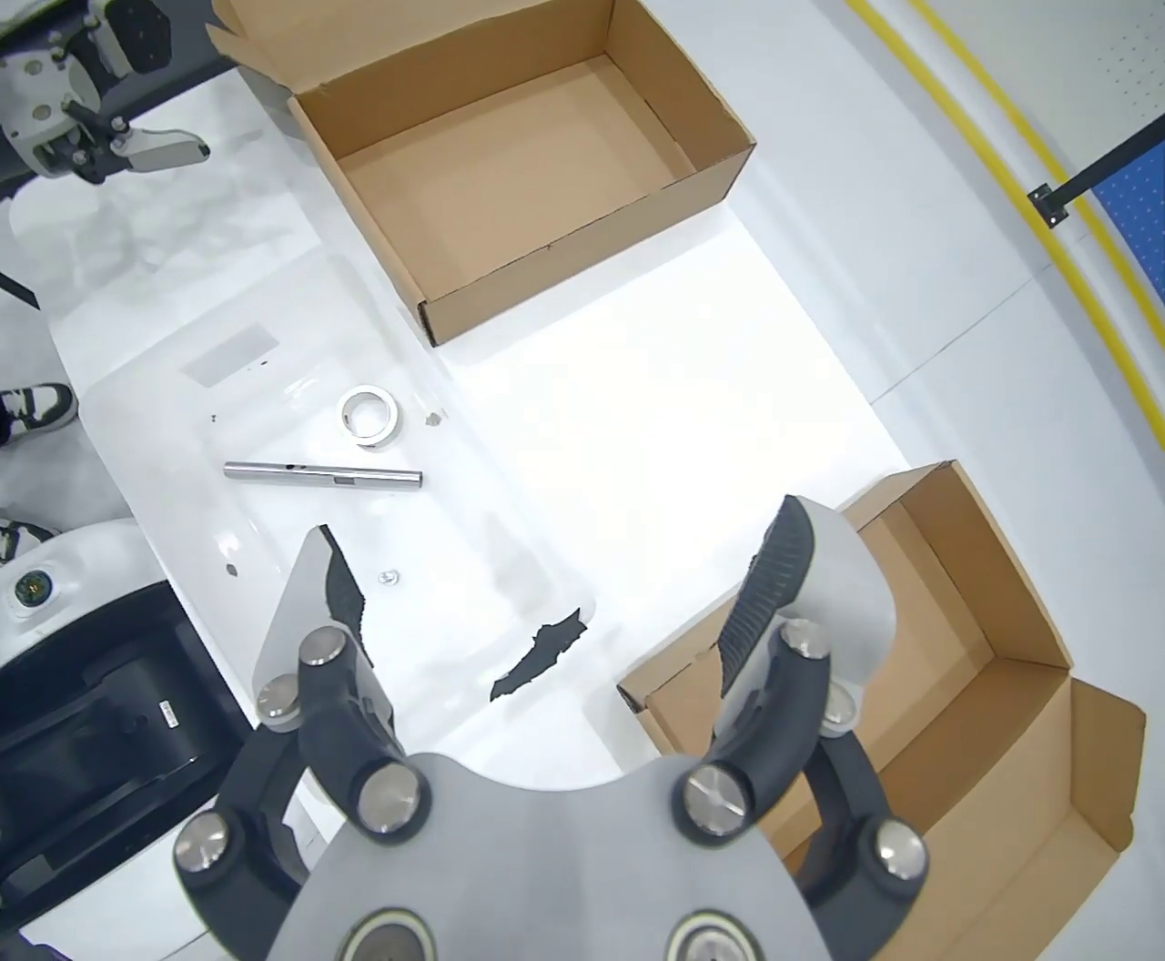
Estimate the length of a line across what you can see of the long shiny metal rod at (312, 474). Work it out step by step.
Physical size ≈ 15.5 cm
Edge pixels: (223, 469), (422, 481)
Size in the image = √((422 − 223)² + (481 − 469)²) = 199 px
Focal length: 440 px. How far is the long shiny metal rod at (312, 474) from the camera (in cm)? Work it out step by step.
Distance = focal length × physical size / size in the image = 440 × 15.5 / 199 = 34.3 cm
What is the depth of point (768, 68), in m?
1.226
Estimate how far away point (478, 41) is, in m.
0.347
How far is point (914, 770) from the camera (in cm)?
34.9
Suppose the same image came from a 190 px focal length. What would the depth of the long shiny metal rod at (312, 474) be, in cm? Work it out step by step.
Distance = focal length × physical size / size in the image = 190 × 15.5 / 199 = 14.8 cm
